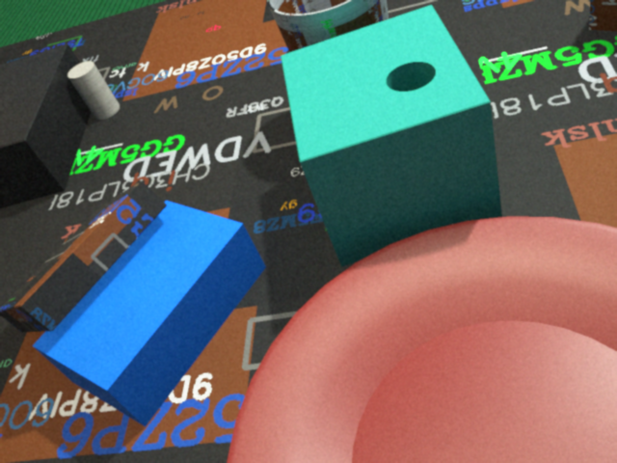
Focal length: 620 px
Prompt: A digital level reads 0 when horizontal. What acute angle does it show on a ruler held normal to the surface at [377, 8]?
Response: 4°

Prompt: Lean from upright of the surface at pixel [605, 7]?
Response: 0°

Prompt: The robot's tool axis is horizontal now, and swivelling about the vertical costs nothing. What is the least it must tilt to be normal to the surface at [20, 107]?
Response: 90°

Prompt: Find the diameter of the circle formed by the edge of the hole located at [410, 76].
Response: 0.9 in

